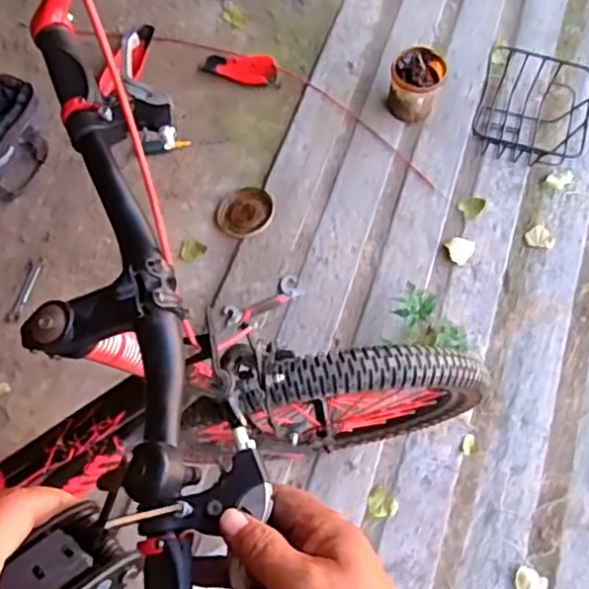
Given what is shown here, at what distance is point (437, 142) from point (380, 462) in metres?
0.74

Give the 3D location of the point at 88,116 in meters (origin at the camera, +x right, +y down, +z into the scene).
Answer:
(-0.160, -0.138, 0.486)

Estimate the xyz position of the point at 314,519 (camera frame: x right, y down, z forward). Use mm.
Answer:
(11, 126, 351)

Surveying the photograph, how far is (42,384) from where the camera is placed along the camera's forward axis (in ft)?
4.16

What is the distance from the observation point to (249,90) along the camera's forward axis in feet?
4.96

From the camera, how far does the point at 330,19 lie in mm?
1574

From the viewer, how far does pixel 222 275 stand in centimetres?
133.1

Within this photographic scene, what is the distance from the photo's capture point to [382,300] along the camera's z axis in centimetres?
131.4

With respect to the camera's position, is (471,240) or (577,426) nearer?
(577,426)

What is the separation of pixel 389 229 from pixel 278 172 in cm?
28.3

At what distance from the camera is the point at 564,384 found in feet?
4.08

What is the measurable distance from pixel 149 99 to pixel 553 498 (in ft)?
3.36

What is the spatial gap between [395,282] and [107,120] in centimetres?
91.8

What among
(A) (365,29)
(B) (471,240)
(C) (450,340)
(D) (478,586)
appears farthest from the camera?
(A) (365,29)

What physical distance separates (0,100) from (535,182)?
1.21 m

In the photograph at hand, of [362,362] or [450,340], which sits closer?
[362,362]

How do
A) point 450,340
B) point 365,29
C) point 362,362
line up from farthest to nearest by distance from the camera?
point 365,29 > point 450,340 > point 362,362

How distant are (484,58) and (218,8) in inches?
26.36

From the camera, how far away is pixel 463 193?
4.643ft

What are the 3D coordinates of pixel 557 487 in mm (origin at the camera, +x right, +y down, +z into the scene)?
(488, 358, 1159)

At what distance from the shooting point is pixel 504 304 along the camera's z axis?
1307 mm

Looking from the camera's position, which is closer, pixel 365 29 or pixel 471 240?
pixel 471 240

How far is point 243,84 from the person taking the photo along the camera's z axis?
4.956 feet
